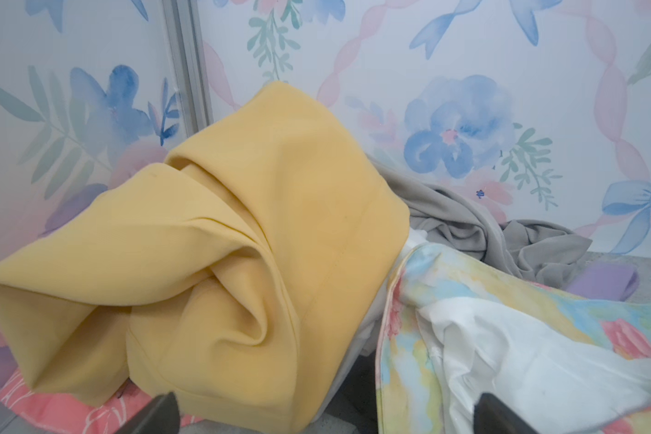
(1) Is the yellow cloth at 204,286 found to the left or right of the grey cloth at 535,250 in this wrist-cam image?
Solution: left
(2) To reach the pastel floral cloth at 633,328, which vertical direction in the picture must the grey cloth at 535,250 travel?
Solution: down
(3) Which way, closer to the camera or farther from it, must the pastel floral cloth at 633,328 be carried to arrive at the grey cloth at 535,250?
Solution: farther
(4) Horizontally in the image, is the pastel floral cloth at 633,328 on the left or the right of the yellow cloth at 204,286?
Solution: right
(5) Please say whether the lilac cloth at 608,280 appears left or right of the yellow cloth at 204,286 in the photo.
Solution: right
(6) is the grey cloth at 535,250 farther from the camera than the lilac cloth at 608,280 or closer? one word please
Solution: farther
(7) Looking at this image, if the gripper moves 20 cm forward, will the fingertips travel beyond the yellow cloth at 204,286? Yes or no?
Solution: Yes
